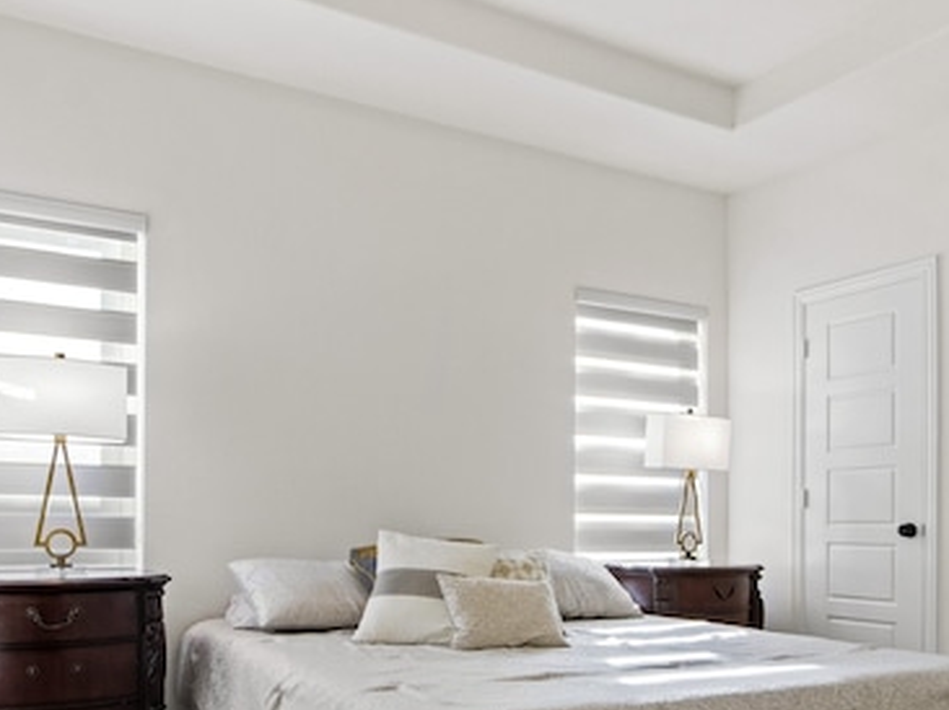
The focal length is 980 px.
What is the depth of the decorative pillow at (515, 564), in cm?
353.9
